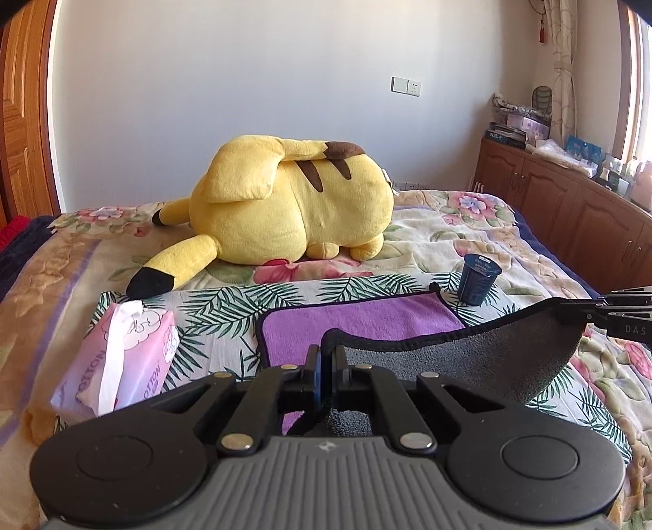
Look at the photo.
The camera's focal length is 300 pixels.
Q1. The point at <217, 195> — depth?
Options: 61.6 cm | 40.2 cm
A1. 40.2 cm

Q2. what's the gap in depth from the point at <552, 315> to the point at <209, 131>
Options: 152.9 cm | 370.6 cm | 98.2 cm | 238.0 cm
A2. 98.2 cm

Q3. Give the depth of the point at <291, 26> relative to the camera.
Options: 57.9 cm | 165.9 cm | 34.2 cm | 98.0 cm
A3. 98.0 cm

